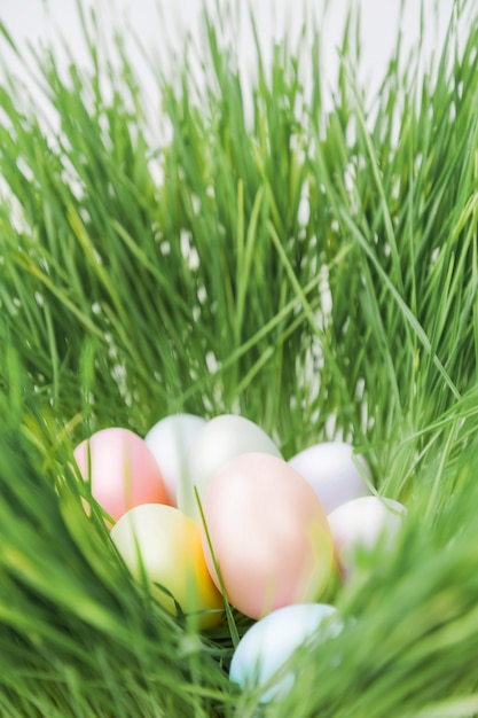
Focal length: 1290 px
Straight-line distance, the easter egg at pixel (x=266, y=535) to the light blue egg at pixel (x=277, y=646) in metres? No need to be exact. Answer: 0.05 m
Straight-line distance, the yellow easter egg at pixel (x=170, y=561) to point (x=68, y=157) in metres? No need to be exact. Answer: 0.22 m
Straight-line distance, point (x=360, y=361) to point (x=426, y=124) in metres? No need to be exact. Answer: 0.11 m
